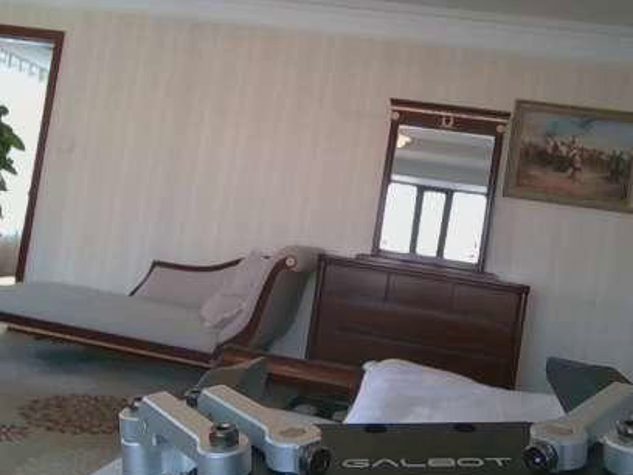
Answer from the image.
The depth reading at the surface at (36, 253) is 4.31m.
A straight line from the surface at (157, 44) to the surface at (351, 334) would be 2.35m long.
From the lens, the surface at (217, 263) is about 4.05m away.
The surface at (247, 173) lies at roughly 4.03m from the camera.
